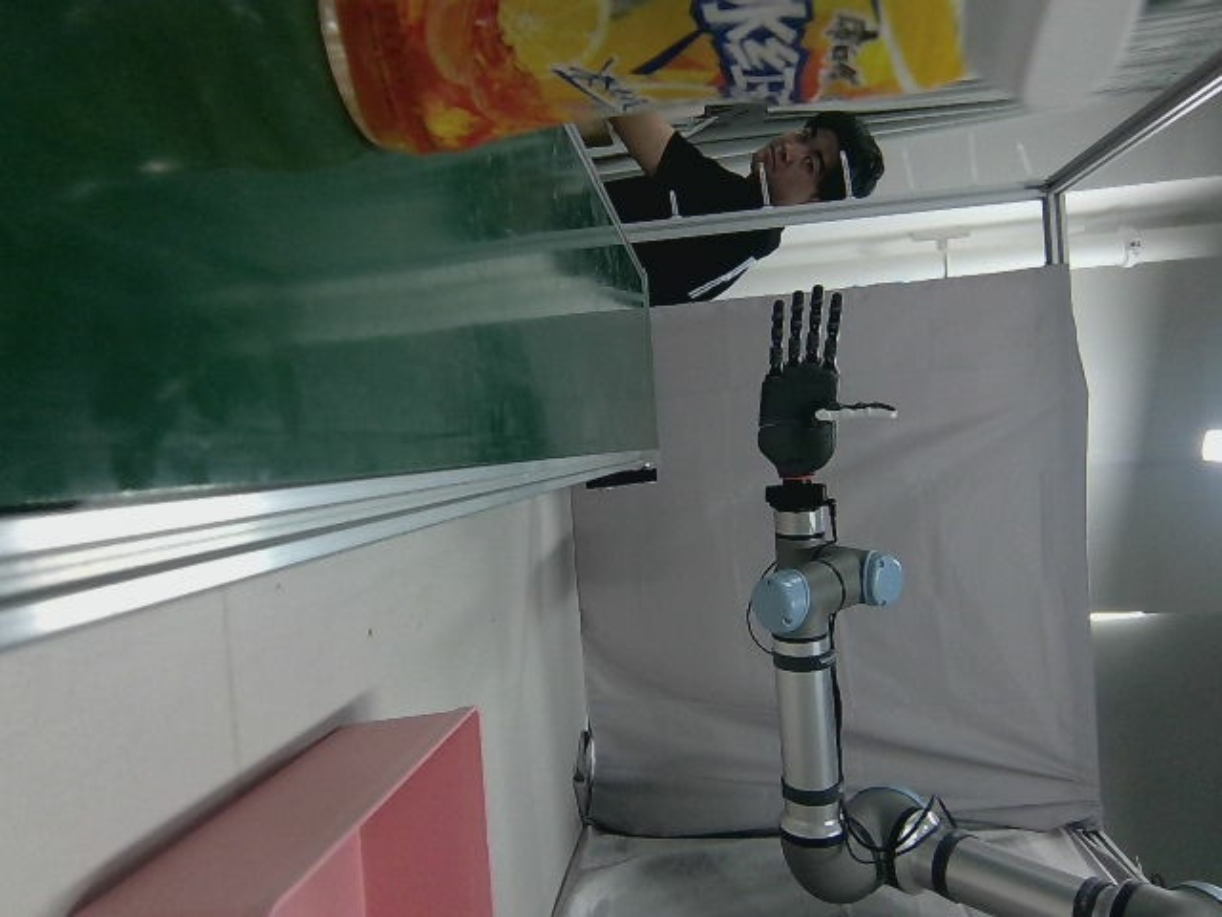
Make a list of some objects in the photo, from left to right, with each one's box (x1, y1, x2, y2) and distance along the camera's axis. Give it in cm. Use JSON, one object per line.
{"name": "pink box", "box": [76, 709, 493, 917], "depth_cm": 68.1}
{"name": "gray curtain", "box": [573, 267, 1100, 837], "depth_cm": 160.5}

